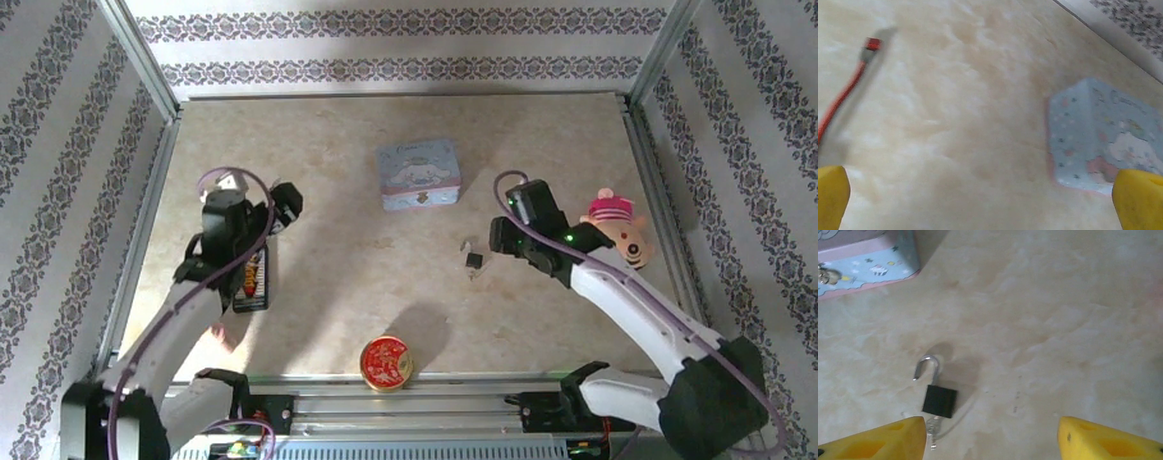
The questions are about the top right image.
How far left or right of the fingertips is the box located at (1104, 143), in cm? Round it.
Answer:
From here, 14 centimetres to the right.
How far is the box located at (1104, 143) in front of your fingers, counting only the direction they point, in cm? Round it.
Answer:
Around 17 centimetres to go.
